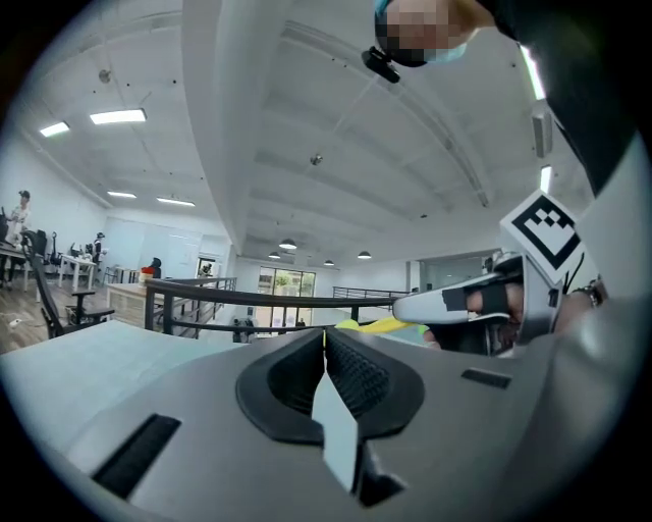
* **closer to camera (the point at [283, 194] vs the point at [376, 265]):** The point at [283, 194]
* **closer to camera (the point at [362, 140] vs the point at [356, 173]):** The point at [362, 140]
* **closer to camera (the point at [451, 311] vs the point at [250, 124]):** The point at [451, 311]
* **camera range to the point at [334, 180]:** 3.72 m
* **Distance (the point at [376, 265], the point at [334, 180]):** 3.96 m
